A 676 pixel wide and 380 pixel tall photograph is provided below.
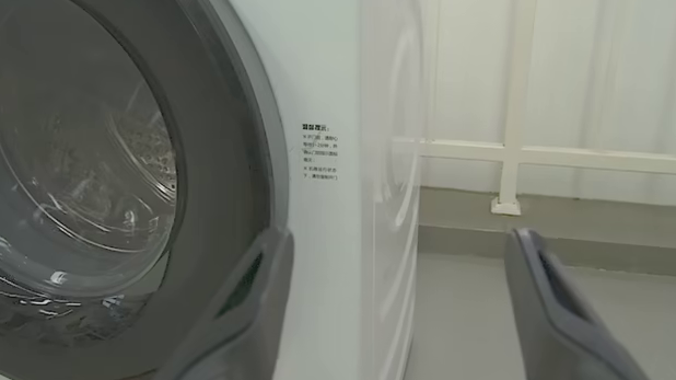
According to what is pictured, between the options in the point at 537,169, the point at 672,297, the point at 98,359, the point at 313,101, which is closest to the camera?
the point at 313,101

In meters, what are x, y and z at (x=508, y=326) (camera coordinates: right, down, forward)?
(0.301, 0.244, 0.953)

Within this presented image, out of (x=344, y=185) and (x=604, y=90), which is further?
(x=604, y=90)

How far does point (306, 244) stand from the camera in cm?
45.6

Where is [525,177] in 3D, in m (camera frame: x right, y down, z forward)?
(0.466, -0.030, 1.311)

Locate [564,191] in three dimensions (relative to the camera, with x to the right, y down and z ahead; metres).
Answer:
(0.567, 0.003, 1.311)

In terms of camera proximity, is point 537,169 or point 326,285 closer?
point 326,285

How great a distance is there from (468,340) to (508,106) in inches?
20.00

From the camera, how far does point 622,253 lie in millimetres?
1150

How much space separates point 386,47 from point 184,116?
180 millimetres

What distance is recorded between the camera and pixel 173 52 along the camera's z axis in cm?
38.8

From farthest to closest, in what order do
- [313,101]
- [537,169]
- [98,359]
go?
1. [537,169]
2. [98,359]
3. [313,101]

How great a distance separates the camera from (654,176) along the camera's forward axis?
1249 mm

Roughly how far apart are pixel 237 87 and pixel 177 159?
9.2 centimetres

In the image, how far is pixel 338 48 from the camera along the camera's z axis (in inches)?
15.33

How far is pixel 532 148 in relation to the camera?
1.181 metres

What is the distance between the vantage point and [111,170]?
54.1 cm

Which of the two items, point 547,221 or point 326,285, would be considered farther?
point 547,221

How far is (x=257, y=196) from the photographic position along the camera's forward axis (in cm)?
40.7

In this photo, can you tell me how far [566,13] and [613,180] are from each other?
1.430 ft

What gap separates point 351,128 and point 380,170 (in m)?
0.088

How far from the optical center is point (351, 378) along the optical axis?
49.7cm

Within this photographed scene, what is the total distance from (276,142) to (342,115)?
55mm
